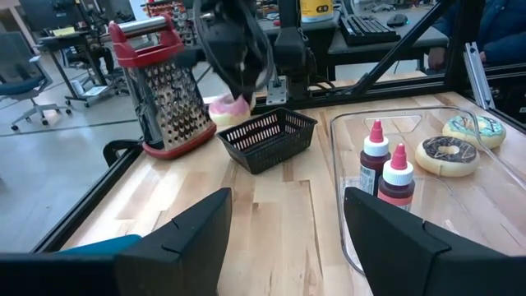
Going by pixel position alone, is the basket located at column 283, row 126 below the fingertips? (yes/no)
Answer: No.
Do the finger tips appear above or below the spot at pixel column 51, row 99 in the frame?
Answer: The finger tips appear below the spot at pixel column 51, row 99 in the frame.
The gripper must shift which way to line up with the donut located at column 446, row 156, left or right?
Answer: Right, I think.
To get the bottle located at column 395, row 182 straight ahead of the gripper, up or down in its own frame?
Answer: For pointing at the bottle located at column 395, row 182, the required vertical shift in the gripper's own frame is down.
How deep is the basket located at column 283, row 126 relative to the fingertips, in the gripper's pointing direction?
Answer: Something like 44.0 cm.
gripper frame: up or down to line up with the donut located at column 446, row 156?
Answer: In gripper coordinates, pointing straight at the donut located at column 446, row 156 requires the gripper to move down.
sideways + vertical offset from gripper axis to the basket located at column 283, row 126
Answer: To line the gripper up with the basket located at column 283, row 126 in its own frame, it should move 2.7 cm to the right and 8.6 cm down.
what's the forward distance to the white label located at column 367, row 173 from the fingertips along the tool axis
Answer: Approx. 19.4 cm.
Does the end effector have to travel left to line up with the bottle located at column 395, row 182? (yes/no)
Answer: no
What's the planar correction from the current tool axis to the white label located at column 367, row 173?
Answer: To line the gripper up with the white label located at column 367, row 173 in its own frame, it should move 11.2 cm to the right and 7.9 cm down.
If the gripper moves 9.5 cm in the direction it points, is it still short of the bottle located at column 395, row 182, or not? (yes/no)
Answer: yes
